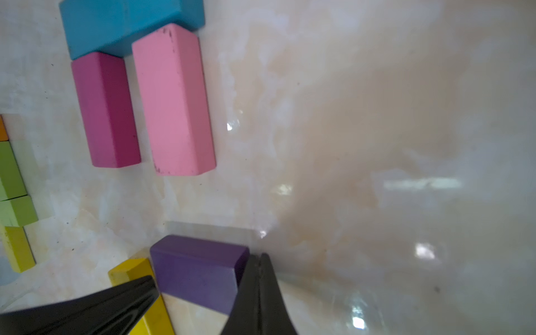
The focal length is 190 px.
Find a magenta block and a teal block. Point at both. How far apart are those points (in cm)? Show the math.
Magenta block: at (105, 110), depth ≈ 10.5 cm
Teal block: at (121, 23), depth ≈ 8.9 cm
Difference in the image plane ≈ 4.1 cm
Depth difference = 10.5 - 8.9 = 1.6 cm
Distance = √(difference in the image plane² + depth difference²) = √(4.1² + 1.6²) = 4.4 cm
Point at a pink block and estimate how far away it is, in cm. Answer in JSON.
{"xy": [173, 101], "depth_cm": 8.2}
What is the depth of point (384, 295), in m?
0.076
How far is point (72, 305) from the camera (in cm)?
8.7
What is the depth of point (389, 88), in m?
0.064
